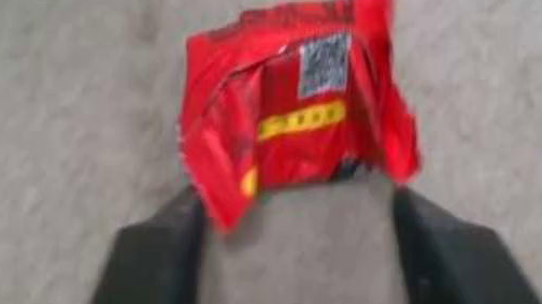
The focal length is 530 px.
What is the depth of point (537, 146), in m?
0.157
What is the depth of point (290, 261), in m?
0.135
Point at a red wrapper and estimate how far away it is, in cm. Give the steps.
Pixel: (294, 98)
Edges: (179, 130), (398, 92)
Size in pixels = √((398 - 179)² + (130 - 92)²) = 222 px
Real size ≈ 5.2 cm
Distance from the camera = focal length × real size / size in pixels = 530 × 5.2 / 222 = 12.4 cm
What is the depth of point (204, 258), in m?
0.132
